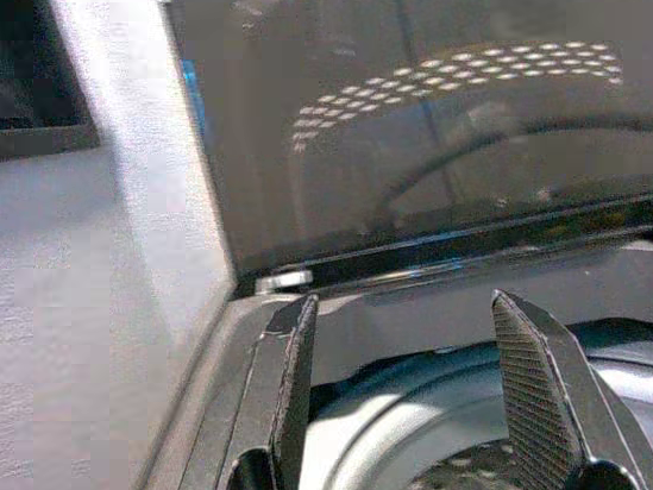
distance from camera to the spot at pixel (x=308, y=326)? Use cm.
9.5 cm
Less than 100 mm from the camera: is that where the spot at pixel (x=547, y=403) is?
yes
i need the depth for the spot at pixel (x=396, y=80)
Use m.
0.385 m
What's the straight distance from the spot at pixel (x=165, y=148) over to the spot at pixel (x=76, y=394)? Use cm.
29.1 cm
